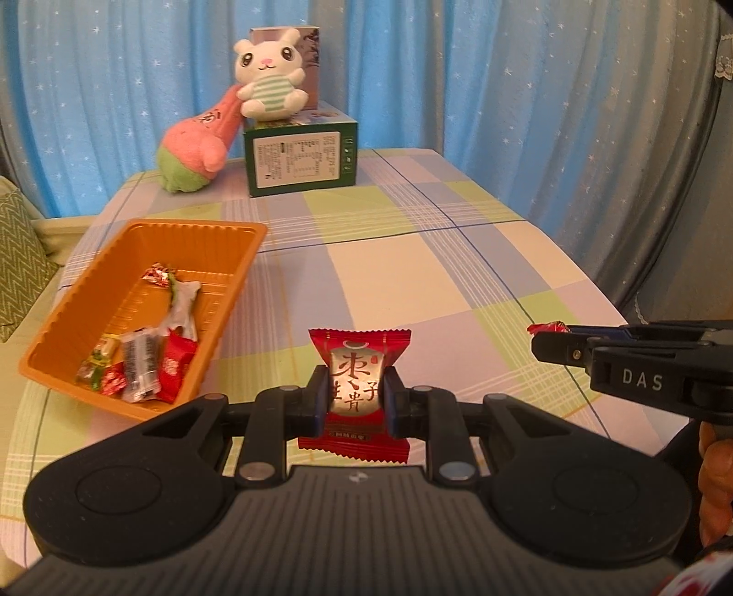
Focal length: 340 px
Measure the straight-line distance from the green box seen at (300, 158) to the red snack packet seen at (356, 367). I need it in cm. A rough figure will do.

About 51 centimeters.

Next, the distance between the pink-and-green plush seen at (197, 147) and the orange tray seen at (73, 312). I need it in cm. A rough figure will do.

About 39 centimeters.

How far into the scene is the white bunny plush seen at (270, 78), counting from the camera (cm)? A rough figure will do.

About 50 centimeters.

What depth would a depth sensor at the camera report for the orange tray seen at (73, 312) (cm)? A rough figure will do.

About 28 centimeters.

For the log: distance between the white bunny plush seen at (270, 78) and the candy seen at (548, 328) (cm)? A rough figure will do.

About 56 centimeters.

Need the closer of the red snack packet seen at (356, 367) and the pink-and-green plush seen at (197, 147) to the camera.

The red snack packet.

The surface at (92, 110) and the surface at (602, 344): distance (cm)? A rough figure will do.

About 132 centimeters.

